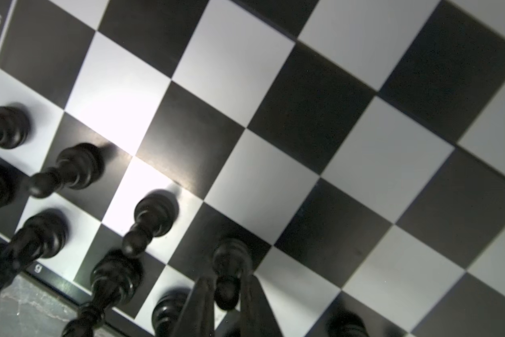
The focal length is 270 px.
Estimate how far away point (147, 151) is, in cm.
10.3
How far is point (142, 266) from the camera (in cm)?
11.3
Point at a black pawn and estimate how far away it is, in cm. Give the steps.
Pixel: (230, 256)
Endpoints: (230, 238), (235, 307)
Size in pixels = √((235 - 230)² + (307 - 238)²) = 69 px
Actual size ≈ 2.3 cm
Distance = focal length × actual size / size in pixels = 270 × 2.3 / 69 = 9.0 cm
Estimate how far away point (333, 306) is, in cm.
10.7
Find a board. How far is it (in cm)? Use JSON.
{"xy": [307, 105], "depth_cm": 9.3}
